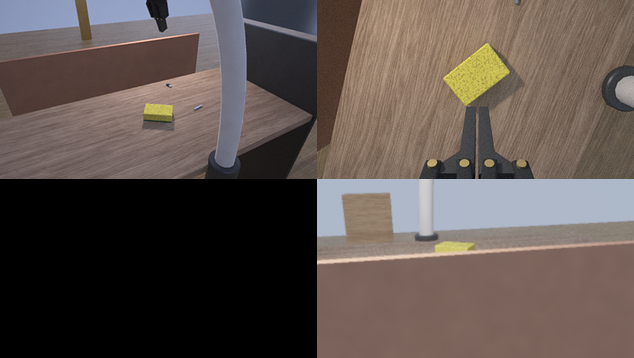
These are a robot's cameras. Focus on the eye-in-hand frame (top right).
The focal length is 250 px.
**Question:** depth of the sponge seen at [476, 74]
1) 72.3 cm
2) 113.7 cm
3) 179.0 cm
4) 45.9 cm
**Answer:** 4

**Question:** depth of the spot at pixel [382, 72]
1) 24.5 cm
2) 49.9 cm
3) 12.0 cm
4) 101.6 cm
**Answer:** 2

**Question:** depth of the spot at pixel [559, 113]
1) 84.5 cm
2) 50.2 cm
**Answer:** 2

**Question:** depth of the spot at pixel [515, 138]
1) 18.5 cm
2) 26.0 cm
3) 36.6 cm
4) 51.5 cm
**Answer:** 4

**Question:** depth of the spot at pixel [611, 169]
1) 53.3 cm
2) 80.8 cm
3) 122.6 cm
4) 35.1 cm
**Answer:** 3

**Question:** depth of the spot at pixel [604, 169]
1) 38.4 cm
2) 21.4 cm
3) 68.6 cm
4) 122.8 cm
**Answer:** 4

